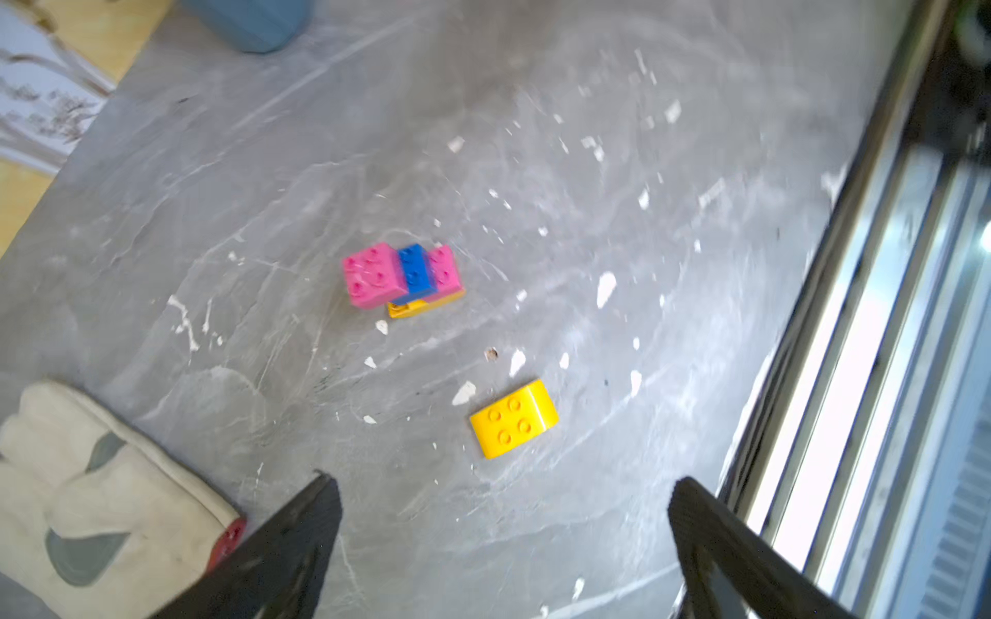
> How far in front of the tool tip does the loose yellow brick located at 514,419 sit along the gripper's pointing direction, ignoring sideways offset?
Approximately 129 millimetres
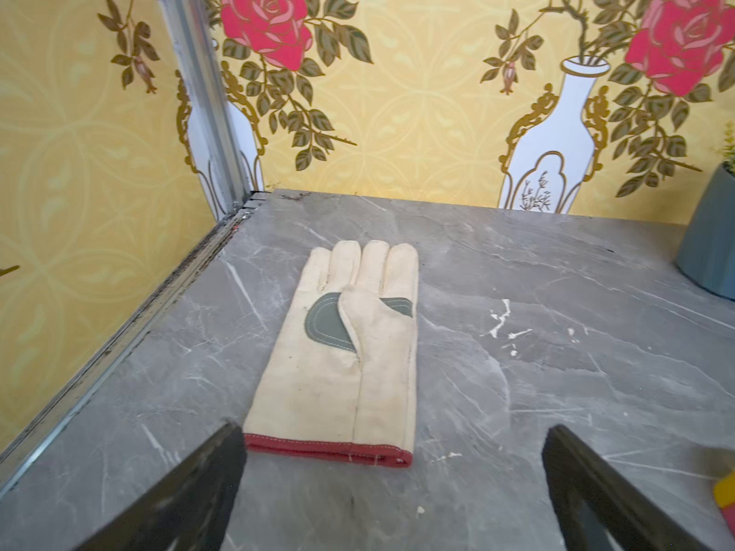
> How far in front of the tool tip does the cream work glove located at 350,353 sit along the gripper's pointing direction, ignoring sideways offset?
Approximately 156 millimetres
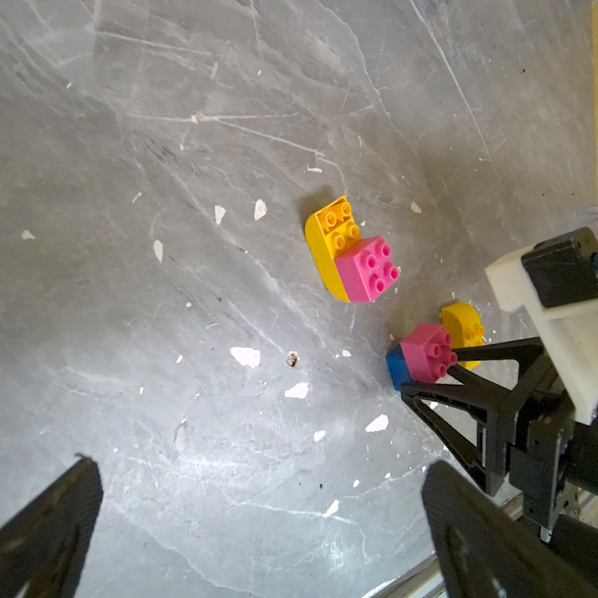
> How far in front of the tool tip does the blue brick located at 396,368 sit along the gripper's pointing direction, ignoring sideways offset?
Approximately 157 millimetres
